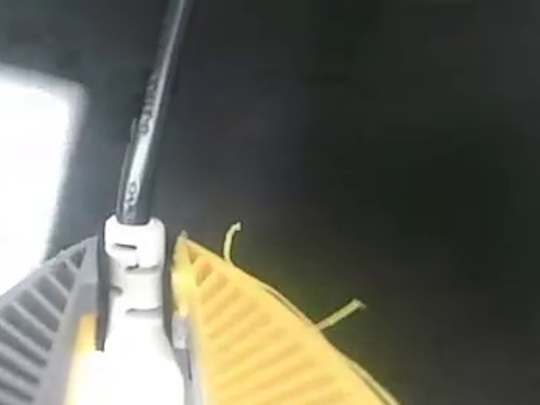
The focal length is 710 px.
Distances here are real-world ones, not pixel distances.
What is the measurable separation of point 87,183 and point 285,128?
51mm

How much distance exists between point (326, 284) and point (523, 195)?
0.052m

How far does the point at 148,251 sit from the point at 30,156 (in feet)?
0.150

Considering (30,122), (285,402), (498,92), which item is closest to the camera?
(285,402)

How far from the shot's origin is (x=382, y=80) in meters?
0.170

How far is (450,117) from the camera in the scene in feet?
0.569

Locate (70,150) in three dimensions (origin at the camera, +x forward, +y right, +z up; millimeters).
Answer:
(154, -44, 12)

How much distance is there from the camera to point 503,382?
0.193 meters

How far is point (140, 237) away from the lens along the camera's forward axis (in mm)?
124

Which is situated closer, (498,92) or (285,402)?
(285,402)

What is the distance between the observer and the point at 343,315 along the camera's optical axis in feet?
0.609

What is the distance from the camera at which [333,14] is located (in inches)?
6.51

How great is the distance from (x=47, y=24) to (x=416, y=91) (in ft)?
0.292

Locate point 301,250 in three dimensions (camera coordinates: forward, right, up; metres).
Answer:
(0.181, 0.008, -0.012)

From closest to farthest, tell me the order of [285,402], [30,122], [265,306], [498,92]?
[285,402] → [265,306] → [30,122] → [498,92]

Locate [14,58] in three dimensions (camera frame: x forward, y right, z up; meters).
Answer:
(0.164, -0.061, 0.035)

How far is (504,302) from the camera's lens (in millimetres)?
187

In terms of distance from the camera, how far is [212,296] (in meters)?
0.118

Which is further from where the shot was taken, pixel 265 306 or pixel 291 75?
pixel 291 75

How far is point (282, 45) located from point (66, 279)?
80 mm

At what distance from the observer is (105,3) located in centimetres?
16.2

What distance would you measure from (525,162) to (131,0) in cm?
10.1

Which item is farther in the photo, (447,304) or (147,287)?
(447,304)
